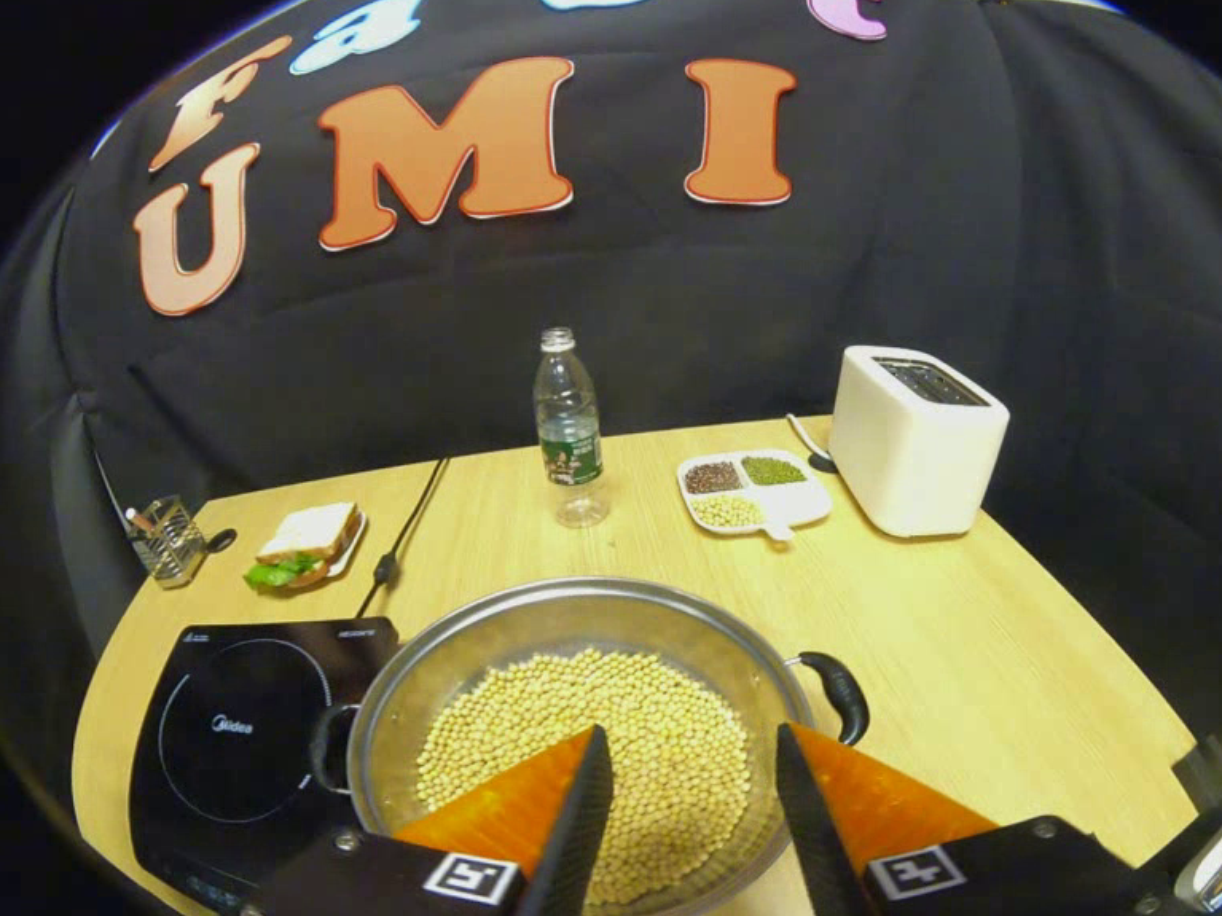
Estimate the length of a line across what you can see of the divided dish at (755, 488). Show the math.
Physical size: about 16.2 cm
Edge pixels: (682, 495), (829, 495)
Size in the image = 829 - 682 = 147 px
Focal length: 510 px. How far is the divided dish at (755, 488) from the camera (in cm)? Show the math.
Depth = focal length * physical size / size in the image = 510 * 16.2 / 147 = 56.2 cm
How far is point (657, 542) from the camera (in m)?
0.51
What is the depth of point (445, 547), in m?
0.51
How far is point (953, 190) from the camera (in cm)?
58.9
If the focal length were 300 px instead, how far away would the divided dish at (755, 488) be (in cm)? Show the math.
Depth = focal length * physical size / size in the image = 300 * 16.2 / 147 = 33.1 cm
